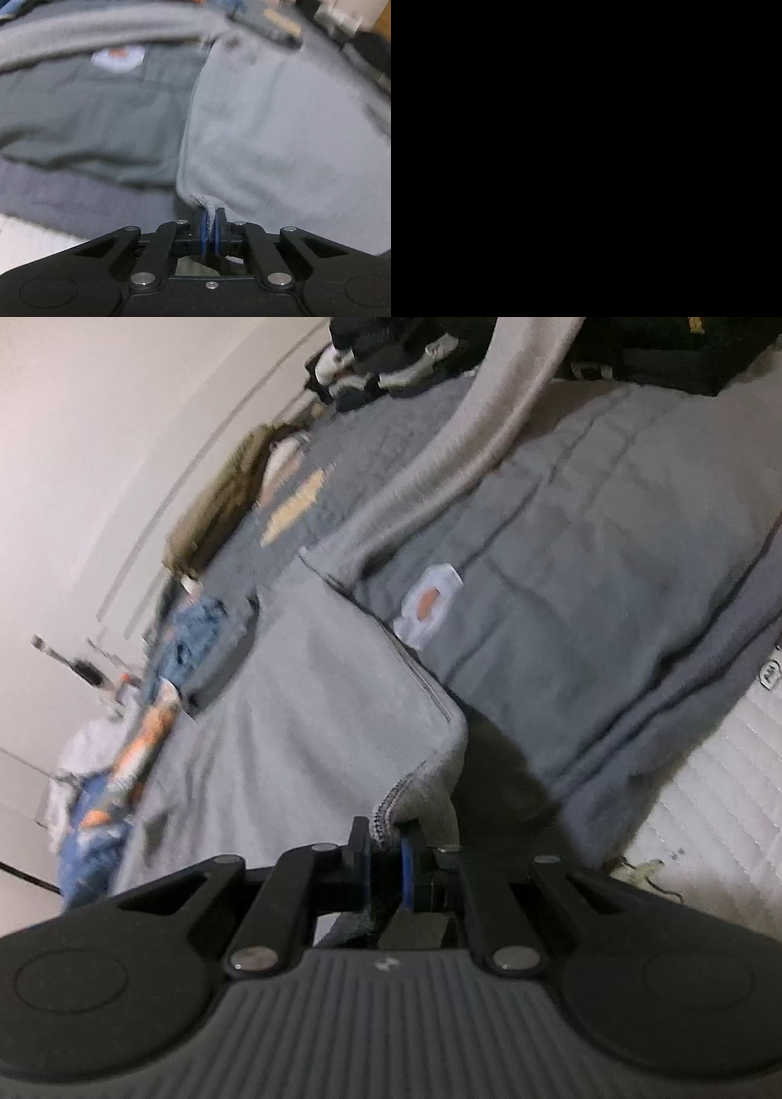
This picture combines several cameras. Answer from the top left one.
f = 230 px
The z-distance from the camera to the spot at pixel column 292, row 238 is 9 centimetres.
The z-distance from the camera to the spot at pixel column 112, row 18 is 30 centimetres.
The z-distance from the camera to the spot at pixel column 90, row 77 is 23 centimetres.
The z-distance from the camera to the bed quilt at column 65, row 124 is 18 centimetres.
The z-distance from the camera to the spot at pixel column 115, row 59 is 26 centimetres.
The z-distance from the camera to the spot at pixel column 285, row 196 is 21 centimetres.
